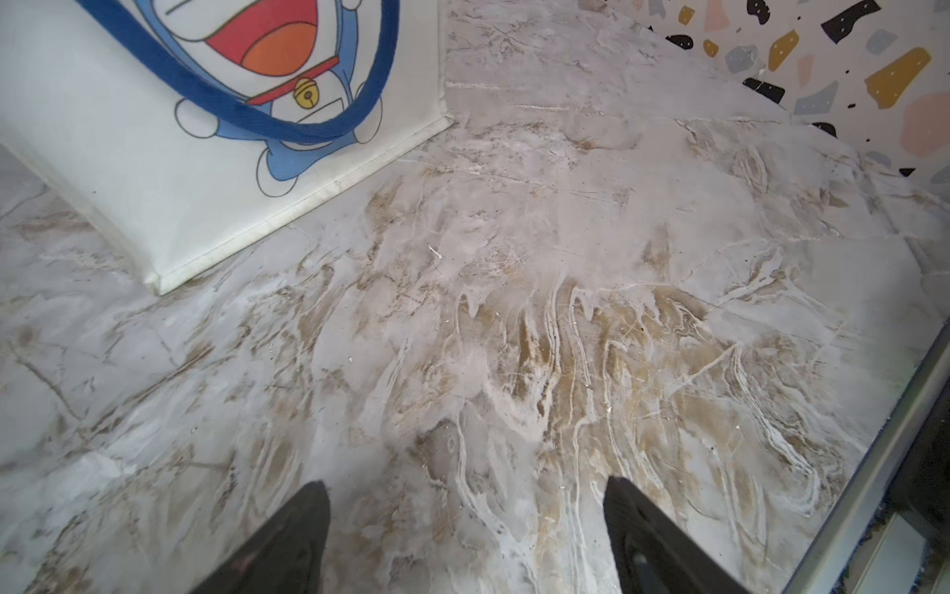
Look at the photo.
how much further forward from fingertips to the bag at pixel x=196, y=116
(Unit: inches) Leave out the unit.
7.0
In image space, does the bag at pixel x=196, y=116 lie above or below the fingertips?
above
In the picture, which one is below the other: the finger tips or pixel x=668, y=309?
the finger tips
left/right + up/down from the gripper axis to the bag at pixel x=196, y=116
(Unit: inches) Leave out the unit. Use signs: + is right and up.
[-6.8, 3.7]
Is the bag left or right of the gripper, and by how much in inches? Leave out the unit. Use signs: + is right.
-6.8
